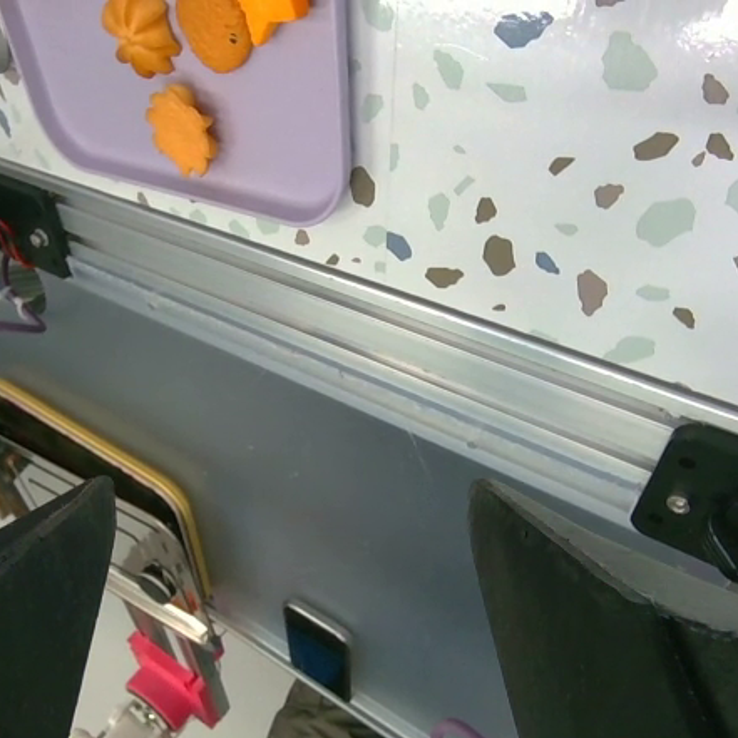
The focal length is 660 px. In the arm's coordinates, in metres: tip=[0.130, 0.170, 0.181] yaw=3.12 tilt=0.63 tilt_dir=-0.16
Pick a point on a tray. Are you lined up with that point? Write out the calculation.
Tray: pixel (280, 109)
Going straight down, the gripper lands at: (564, 192)
Gap right in the image ≈ -0.131 m
Gap up in the image ≈ 0.002 m
Image right, in the arm's axes = (cos(yaw), sin(yaw)) = (cos(3.12), sin(3.12)) = (-1.000, 0.022)
Image up, in the arm's axes = (-sin(yaw), cos(yaw)) = (-0.022, -1.000)
Move = gap right · image right + gap up · image up = -0.131 · (-1.000, 0.022) + 0.002 · (-0.022, -1.000) = (0.131, -0.005) m
Goal = tip + move = (0.130, 0.170) + (0.131, -0.005) = (0.261, 0.165) m
Distance to move = √(0.131² + (-0.005)²) = 0.131 m
Lined up (within 0.02 m)? 0.131 ≥ 0.02, so no
